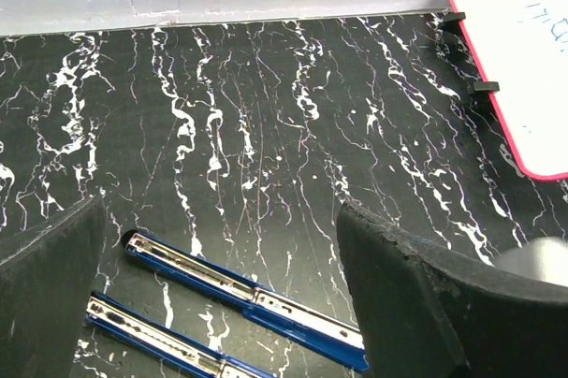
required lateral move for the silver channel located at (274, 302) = Right.
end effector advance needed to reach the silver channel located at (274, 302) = 0.056 m.
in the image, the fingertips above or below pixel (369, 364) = Above.
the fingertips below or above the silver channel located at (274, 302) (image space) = Above.
